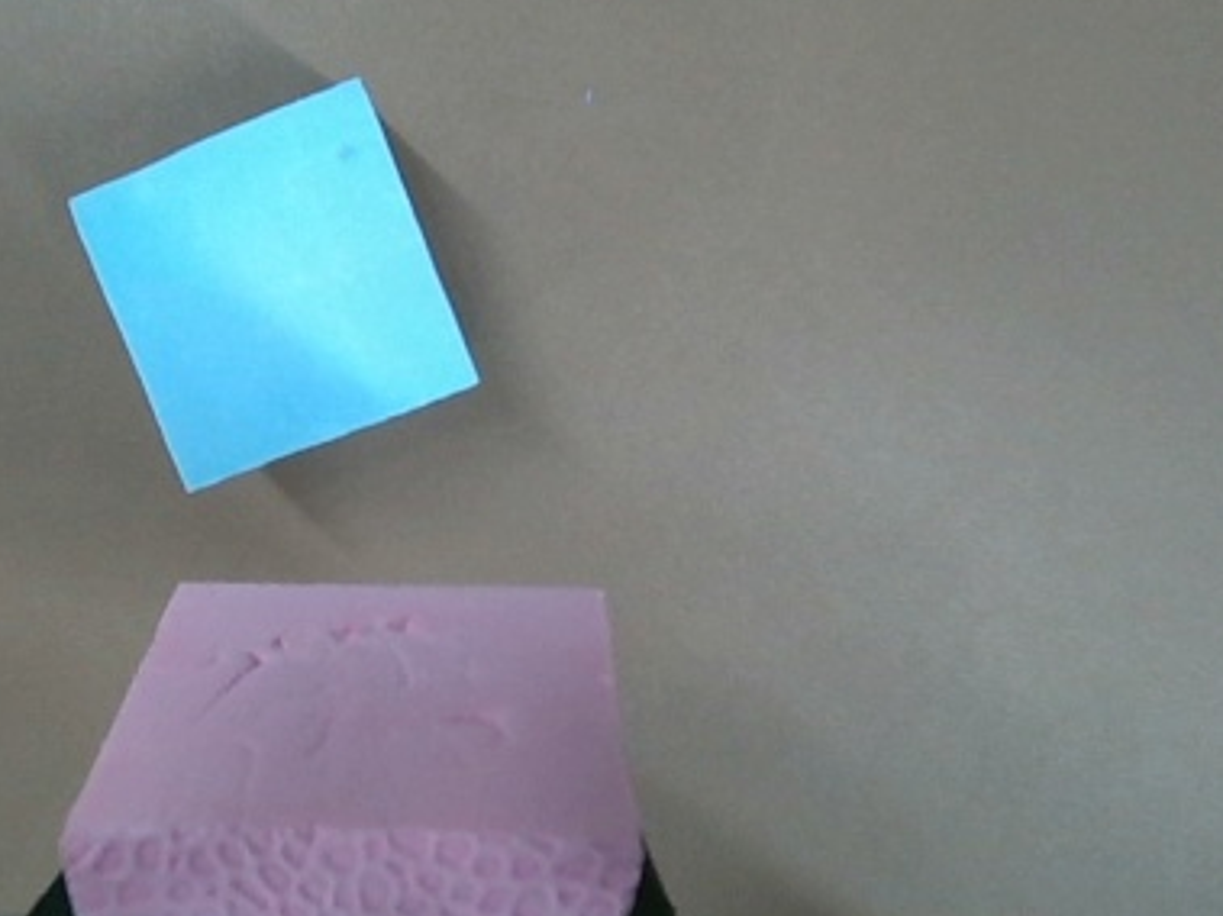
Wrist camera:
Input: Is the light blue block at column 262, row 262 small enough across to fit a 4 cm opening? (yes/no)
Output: No.
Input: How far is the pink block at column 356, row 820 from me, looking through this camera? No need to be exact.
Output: It's 12 cm away.
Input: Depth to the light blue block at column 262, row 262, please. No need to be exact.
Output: 23 cm, roughly.
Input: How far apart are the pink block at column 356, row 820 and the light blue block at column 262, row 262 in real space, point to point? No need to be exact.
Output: Approximately 13 cm.
